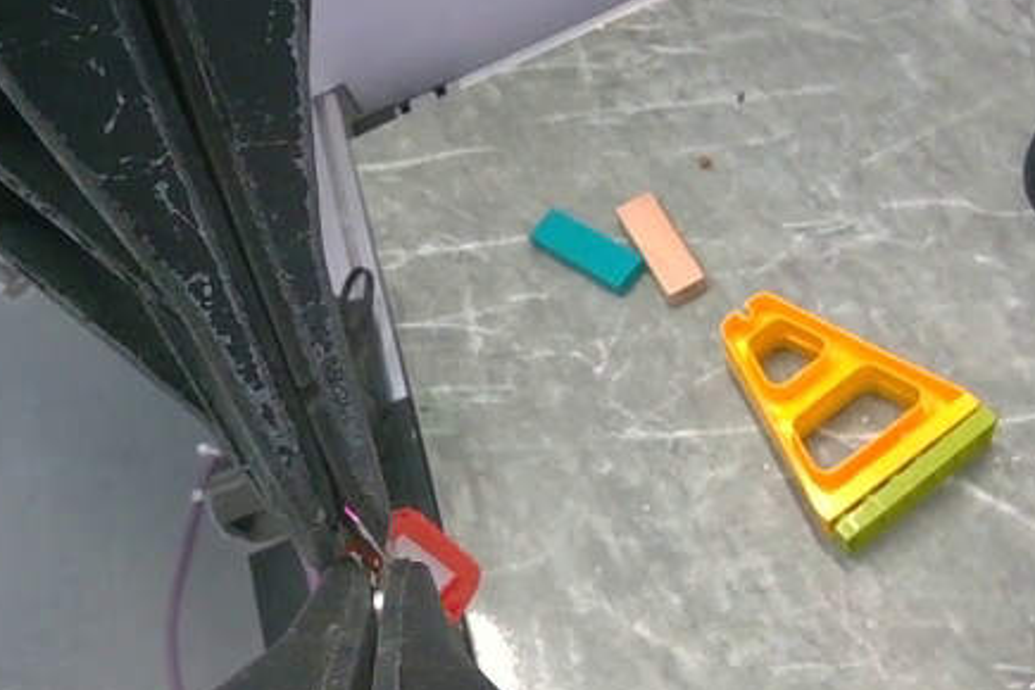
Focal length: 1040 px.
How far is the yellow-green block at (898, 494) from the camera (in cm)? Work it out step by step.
Real size: about 9.8 cm
Endpoints: (840, 542), (995, 416)
Size in the image = sqrt((995 - 840)^2 + (542 - 416)^2) = 200 px
Depth = focal length * real size / size in the image = 1040 * 9.8 / 200 = 51.0 cm
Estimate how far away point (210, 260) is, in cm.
12.2
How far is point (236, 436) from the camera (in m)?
0.148
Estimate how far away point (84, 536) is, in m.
0.721
